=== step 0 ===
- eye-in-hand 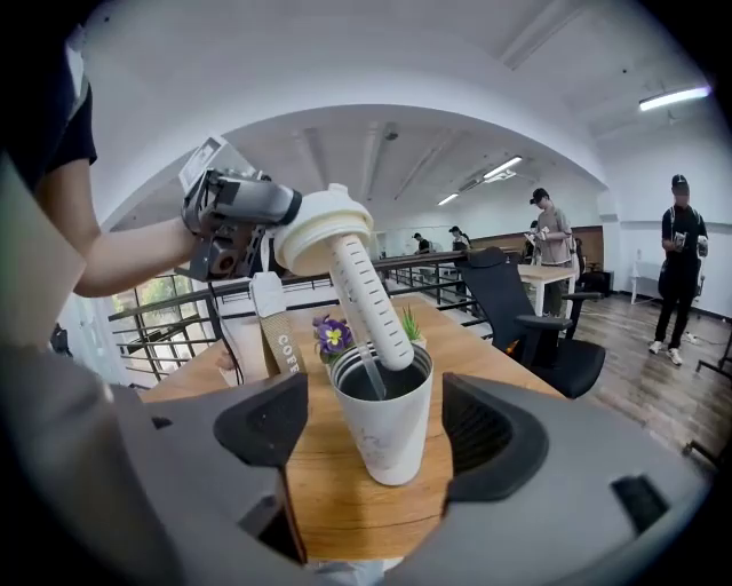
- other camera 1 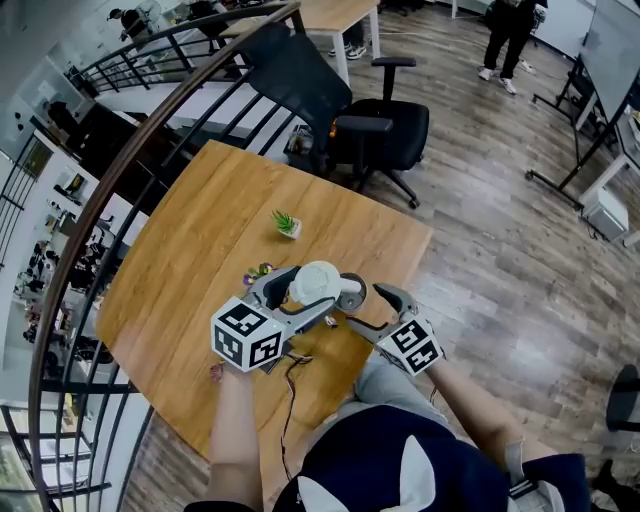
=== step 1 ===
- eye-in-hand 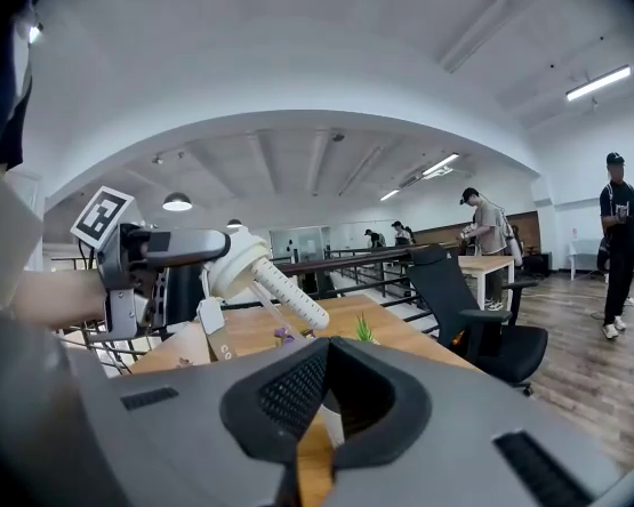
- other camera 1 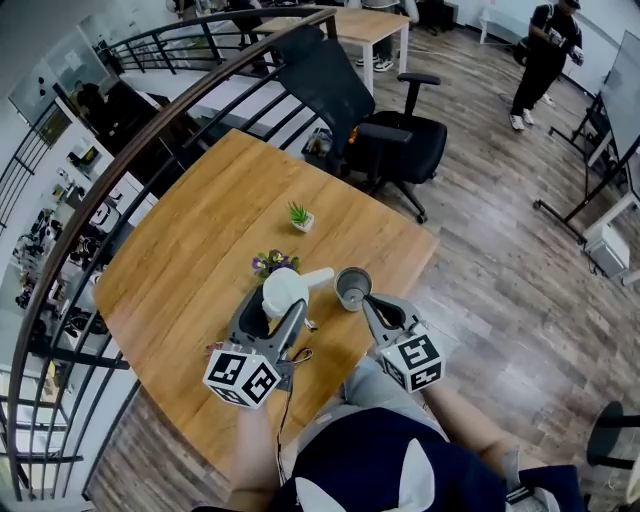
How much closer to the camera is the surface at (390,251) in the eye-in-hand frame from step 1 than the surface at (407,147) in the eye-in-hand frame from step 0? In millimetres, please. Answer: 1664 millimeters.
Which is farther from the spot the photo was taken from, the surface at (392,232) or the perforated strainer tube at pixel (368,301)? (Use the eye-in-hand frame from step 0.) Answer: The surface at (392,232).
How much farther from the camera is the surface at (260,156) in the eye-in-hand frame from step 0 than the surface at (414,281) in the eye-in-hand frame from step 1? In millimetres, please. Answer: 1435 millimeters.
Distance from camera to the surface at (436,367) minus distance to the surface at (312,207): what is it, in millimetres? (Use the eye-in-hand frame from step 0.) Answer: 256 millimeters.
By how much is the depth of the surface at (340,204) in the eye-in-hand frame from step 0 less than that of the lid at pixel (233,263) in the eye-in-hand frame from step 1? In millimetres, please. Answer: 55 millimeters.
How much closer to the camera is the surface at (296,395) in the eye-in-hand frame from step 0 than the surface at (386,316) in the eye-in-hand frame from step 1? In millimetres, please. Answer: 599 millimeters.
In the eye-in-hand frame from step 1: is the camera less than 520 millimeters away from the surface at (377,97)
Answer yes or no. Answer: No.
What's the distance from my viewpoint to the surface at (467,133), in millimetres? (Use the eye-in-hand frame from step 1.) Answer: 1316 millimeters.
